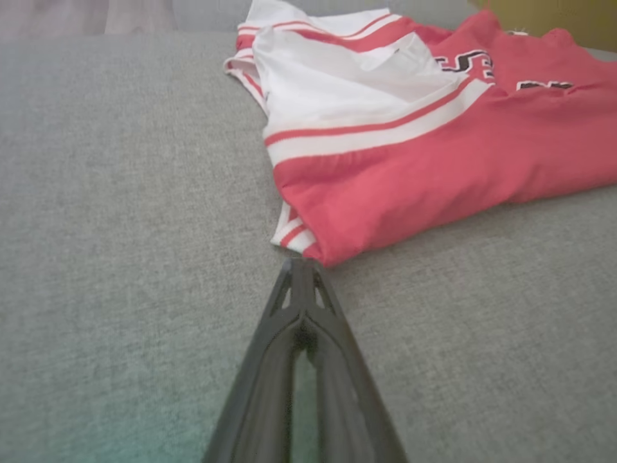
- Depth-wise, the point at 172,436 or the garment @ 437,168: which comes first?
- The point at 172,436
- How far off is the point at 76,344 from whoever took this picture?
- 0.092 meters
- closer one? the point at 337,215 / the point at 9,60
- The point at 337,215
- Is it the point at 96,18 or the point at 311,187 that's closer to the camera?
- The point at 311,187
